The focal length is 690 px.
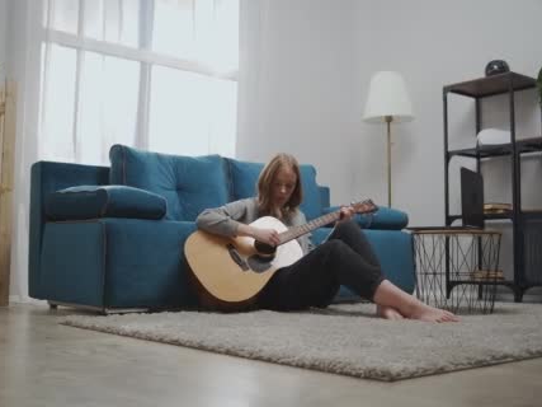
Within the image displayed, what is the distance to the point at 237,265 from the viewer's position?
8.28ft

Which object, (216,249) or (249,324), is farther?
(216,249)

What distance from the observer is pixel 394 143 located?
5.02 m

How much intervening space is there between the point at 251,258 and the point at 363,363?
4.28ft

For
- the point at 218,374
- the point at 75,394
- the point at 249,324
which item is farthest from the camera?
the point at 249,324

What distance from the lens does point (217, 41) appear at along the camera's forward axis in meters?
4.63

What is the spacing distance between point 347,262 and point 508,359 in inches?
35.1

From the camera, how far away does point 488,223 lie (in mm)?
4335

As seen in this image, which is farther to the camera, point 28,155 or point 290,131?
point 290,131

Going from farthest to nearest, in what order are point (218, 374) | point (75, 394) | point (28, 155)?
point (28, 155), point (218, 374), point (75, 394)

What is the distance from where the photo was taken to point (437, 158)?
4.71 metres

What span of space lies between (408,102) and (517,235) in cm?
124

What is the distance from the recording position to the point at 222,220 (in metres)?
2.57

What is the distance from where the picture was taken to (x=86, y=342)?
1.75 meters

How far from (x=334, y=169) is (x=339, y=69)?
31.9 inches

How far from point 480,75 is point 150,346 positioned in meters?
3.47

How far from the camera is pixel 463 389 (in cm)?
113

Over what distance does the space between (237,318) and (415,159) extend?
2.95m

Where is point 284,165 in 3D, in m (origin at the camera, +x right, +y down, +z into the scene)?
(0.05, -0.14, 2.65)

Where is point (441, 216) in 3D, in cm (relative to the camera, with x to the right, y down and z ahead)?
(115, 9, 462)

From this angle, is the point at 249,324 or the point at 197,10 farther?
the point at 197,10

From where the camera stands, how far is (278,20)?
4.98 meters

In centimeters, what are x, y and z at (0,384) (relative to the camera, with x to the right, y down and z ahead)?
(-46, 31, 117)
